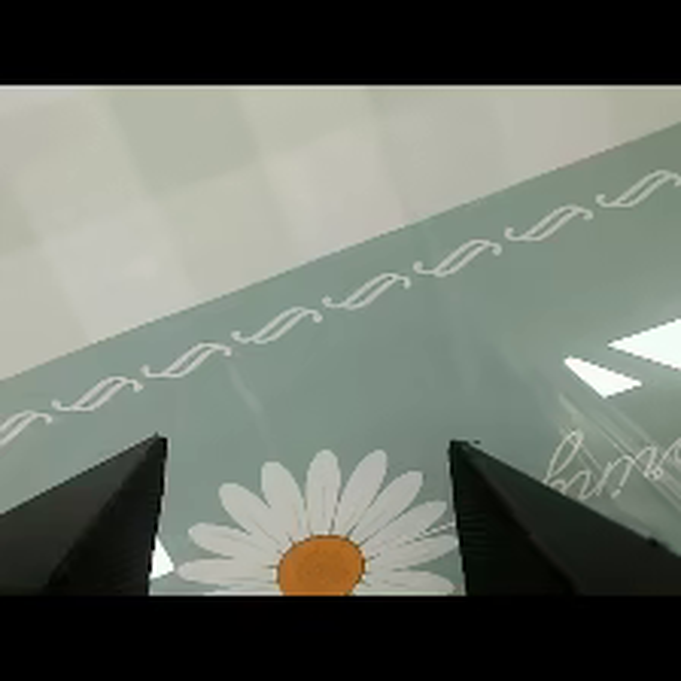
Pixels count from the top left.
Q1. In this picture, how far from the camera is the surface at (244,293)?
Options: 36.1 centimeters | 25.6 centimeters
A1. 25.6 centimeters

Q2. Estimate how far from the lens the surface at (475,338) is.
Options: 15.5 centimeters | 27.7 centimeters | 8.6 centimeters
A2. 27.7 centimeters

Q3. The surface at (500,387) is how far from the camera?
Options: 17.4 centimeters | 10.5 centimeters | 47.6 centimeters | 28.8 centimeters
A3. 28.8 centimeters

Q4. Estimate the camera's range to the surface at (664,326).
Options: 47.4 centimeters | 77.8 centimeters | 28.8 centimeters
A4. 28.8 centimeters

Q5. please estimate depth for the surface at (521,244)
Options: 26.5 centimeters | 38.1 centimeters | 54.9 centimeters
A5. 26.5 centimeters

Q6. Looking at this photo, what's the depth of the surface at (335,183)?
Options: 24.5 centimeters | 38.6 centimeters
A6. 24.5 centimeters

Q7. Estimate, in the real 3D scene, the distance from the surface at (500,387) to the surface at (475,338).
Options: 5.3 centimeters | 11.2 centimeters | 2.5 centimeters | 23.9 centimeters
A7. 2.5 centimeters

